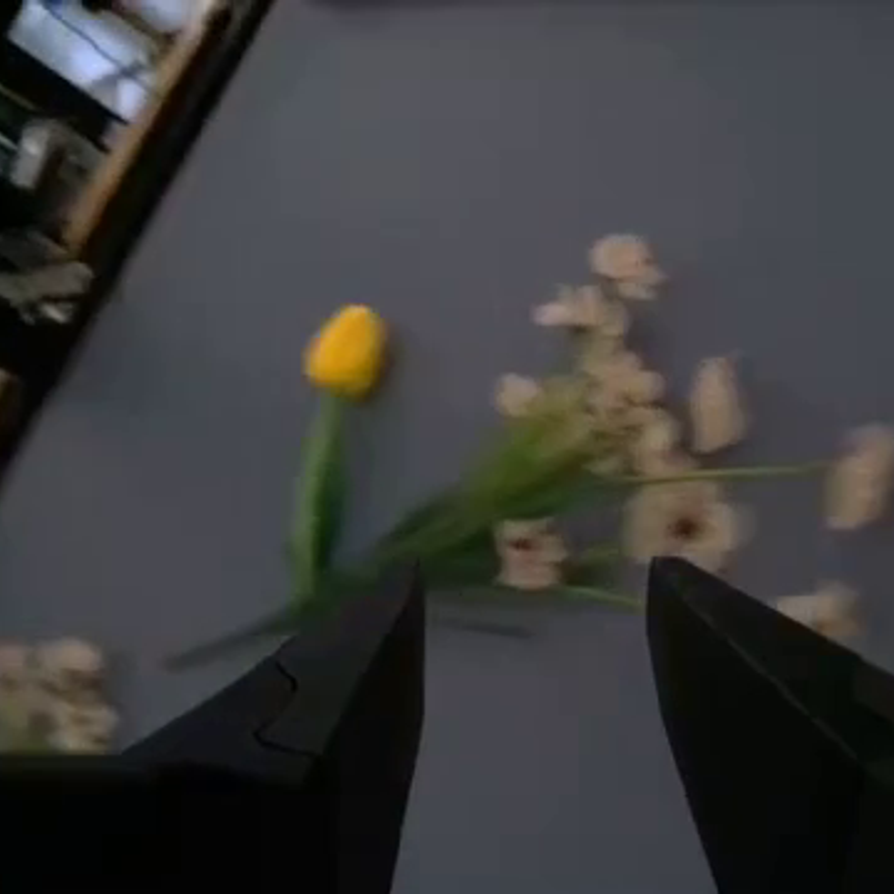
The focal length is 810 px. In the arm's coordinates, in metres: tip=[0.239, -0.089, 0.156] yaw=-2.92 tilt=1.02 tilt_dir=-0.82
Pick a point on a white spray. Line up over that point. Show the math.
White spray: pixel (661, 485)
Going straight down, the gripper lands at: (880, 724)
Offset right in the image ~ -0.048 m
Offset up in the image ~ 0.081 m
Image right, in the arm's axes = (cos(yaw), sin(yaw)) = (cos(-2.92), sin(-2.92)) = (-0.976, -0.220)
Image up, in the arm's axes = (-sin(yaw), cos(yaw)) = (0.220, -0.976)
Move = offset right * image right + offset up * image up = -0.048 * (-0.976, -0.220) + 0.081 * (0.220, -0.976) = (0.065, -0.068) m
New position = tip + move = (0.239, -0.089) + (0.065, -0.068) = (0.304, -0.157) m
Distance to move = sqrt(0.065**2 + (-0.068)**2) = 0.094 m
Lined up before moving (within 0.02 m)? 0.094 >= 0.02, so no
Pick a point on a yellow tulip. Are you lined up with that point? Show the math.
Yellow tulip: pixel (346, 353)
Going straight down, the gripper lands at: (880, 724)
Offset right in the image ~ -0.194 m
Offset up in the image ~ 0.186 m
Image right, in the arm's axes = (cos(yaw), sin(yaw)) = (cos(-2.92), sin(-2.92)) = (-0.976, -0.220)
Image up, in the arm's axes = (-sin(yaw), cos(yaw)) = (0.220, -0.976)
Move = offset right * image right + offset up * image up = -0.194 * (-0.976, -0.220) + 0.186 * (0.220, -0.976) = (0.230, -0.139) m
New position = tip + move = (0.239, -0.089) + (0.230, -0.139) = (0.469, -0.228) m
Distance to move = sqrt(0.230**2 + (-0.139)**2) = 0.269 m
Lined up (within 0.02 m)? 0.269 >= 0.02, so no
